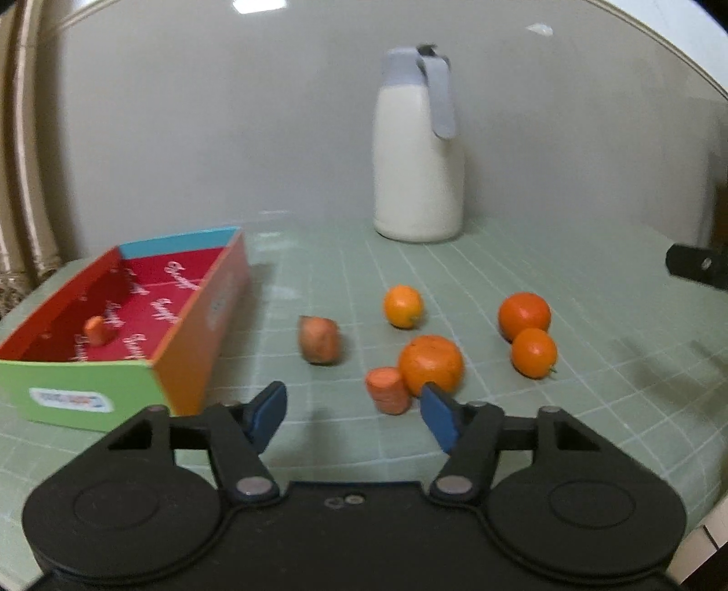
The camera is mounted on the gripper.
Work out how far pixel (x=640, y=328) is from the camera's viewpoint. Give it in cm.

23.7 cm

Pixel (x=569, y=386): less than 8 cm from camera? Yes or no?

no

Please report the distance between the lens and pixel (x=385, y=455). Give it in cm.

16.0 cm

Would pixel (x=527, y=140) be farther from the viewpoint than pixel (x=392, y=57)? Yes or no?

yes

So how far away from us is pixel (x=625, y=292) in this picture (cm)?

29.9 cm

